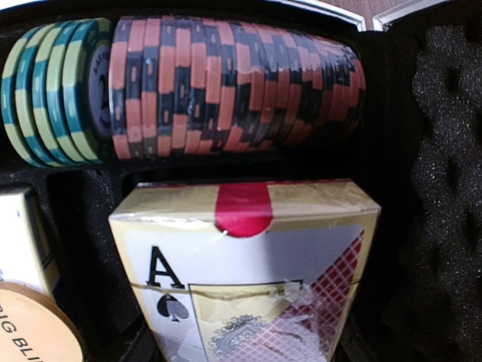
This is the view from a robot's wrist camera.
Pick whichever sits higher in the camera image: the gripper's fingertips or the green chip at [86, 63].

the green chip at [86, 63]

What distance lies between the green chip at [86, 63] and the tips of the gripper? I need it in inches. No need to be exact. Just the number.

4

